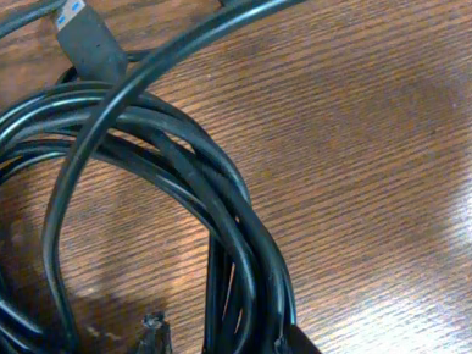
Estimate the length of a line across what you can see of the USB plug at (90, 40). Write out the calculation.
Actual size ~ 1.5 cm
Opposite edges: (67, 56), (108, 29)
Apparent size = sqrt((108 - 67)**2 + (56 - 29)**2) = 49 px
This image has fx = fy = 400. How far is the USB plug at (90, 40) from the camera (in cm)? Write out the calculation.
Depth = focal length * actual size / apparent size = 400 * 1.5 / 49 = 12.2 cm
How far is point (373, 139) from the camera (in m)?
0.14
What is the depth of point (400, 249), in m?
0.15
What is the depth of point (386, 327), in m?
0.14
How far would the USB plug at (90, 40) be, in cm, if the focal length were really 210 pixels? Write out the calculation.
Depth = focal length * actual size / apparent size = 210 * 1.5 / 49 = 6.4 cm
